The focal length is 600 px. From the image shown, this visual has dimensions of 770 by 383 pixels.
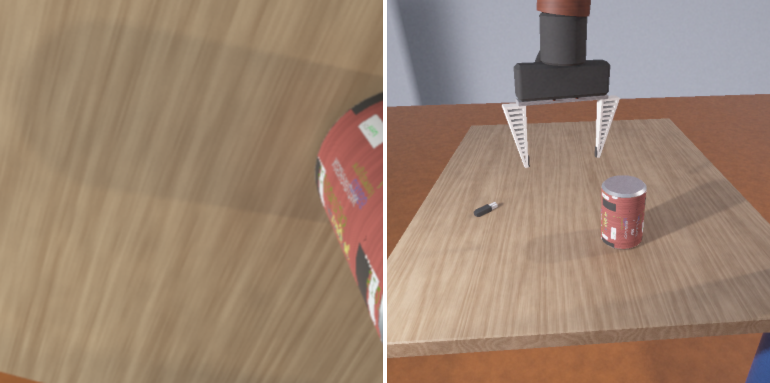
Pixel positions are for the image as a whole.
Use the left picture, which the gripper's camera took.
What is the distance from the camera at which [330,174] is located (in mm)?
252

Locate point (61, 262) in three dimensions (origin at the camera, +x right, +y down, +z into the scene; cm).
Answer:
(-6.7, 3.7, 30.6)

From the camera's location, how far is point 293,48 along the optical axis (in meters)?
0.256

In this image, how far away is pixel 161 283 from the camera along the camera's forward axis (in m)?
0.313

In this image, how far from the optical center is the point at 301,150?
0.278m

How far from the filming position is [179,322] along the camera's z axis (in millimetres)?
325

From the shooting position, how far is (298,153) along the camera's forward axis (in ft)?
0.916

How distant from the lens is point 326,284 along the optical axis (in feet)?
1.029

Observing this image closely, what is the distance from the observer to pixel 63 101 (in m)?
0.266

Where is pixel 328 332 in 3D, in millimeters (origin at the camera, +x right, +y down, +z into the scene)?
(74, 76, 328)

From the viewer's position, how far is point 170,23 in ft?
0.821
